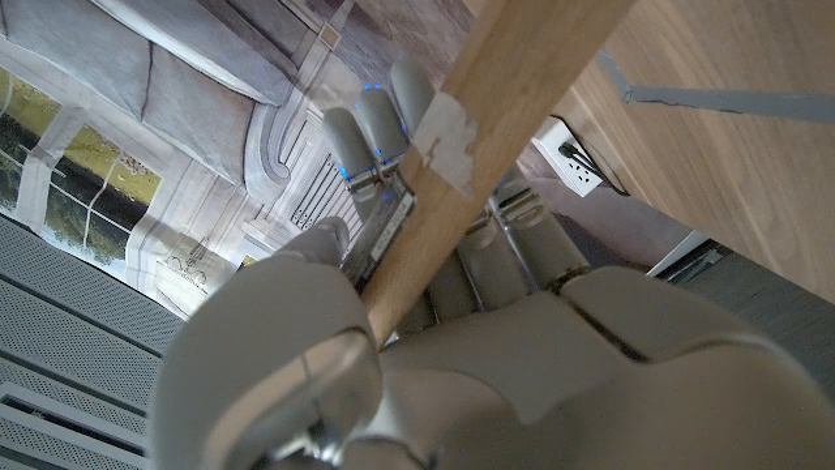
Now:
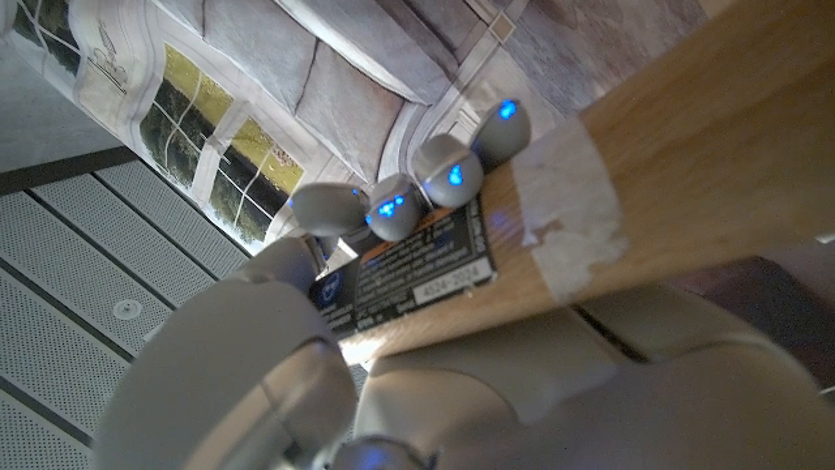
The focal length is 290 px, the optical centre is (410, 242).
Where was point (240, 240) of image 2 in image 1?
[96, 262]
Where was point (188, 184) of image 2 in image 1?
[11, 205]
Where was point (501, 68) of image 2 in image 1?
[336, 72]
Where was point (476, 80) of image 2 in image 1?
[316, 82]
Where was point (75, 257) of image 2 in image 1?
out of view
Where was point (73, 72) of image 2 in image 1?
out of view
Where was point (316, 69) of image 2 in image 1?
[156, 73]
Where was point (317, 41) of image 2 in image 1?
[150, 44]
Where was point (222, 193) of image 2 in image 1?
[61, 211]
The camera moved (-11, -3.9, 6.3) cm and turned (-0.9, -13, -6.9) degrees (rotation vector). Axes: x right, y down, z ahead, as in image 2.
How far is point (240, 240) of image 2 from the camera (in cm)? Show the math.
Match in image 1: (96, 262)
Lens distortion: small
Corrected for the turn = (96, 262) rotated by (0.9, 13, 6.9) degrees = (212, 227)
Disparity in x = 212 - 240 = -28 px
Pixels from centre = 212 - 410 = -198 px
Depth = (focal length · move right - pixels from centre · move ahead) / disparity = (290 · (-11) - (-198) · 6.3) / (-28) = (-3190 - (-1247.4)) / (-28) = -1942.6 / (-28) = 69.4 cm
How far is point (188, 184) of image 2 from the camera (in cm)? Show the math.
Match in image 1: (11, 205)
Lens distortion: small
Corrected for the turn = (11, 205) rotated by (0.9, 13, 6.9) degrees = (163, 175)
Disparity in x = 163 - 188 = -25 px
Pixels from centre = 163 - 410 = -247 px
Depth = (focal length · move right - pixels from centre · move ahead) / disparity = (290 · (-11) - (-247) · 6.3) / (-25) = (-3190 - (-1556.1)) / (-25) = -1633.9 / (-25) = 65.4 cm
